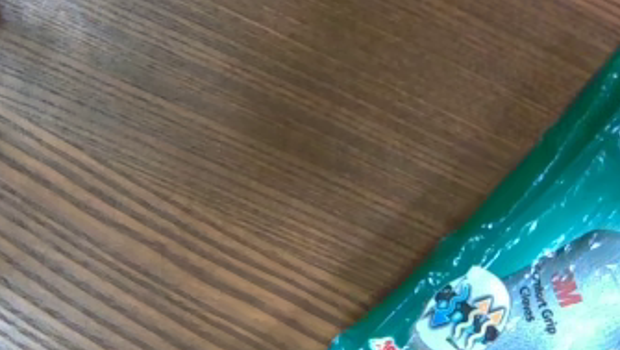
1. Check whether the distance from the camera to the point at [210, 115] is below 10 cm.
Nope.
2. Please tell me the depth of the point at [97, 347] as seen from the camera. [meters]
0.204
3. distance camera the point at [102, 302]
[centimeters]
20.4
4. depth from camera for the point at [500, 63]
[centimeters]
21.7
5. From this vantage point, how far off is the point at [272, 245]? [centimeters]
21.0
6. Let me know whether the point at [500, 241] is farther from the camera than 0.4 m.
Nope.
